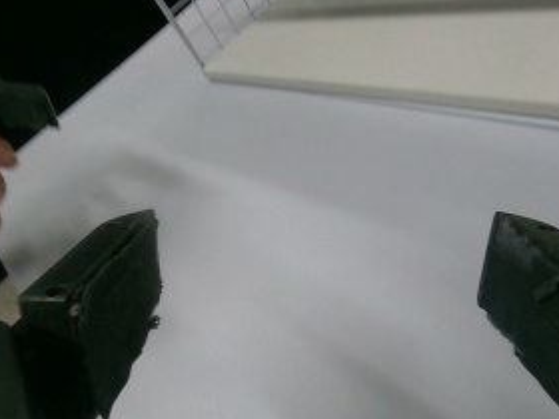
Estimate depth: the spot at (x=44, y=194). About 16.7 inches.
Which is nearer in depth, the board at (x=472, y=58) or the spot at (x=98, y=110)? It's the board at (x=472, y=58).
The spot at (x=254, y=36) vs the spot at (x=184, y=244), which is nearer the lens? Going with the spot at (x=184, y=244).
camera-to-spot at (x=230, y=220) minus camera-to-spot at (x=546, y=112)? Roughly 2.5 inches.
What's the distance from my viewpoint to the spot at (x=118, y=80)? Depth: 21.5 inches.
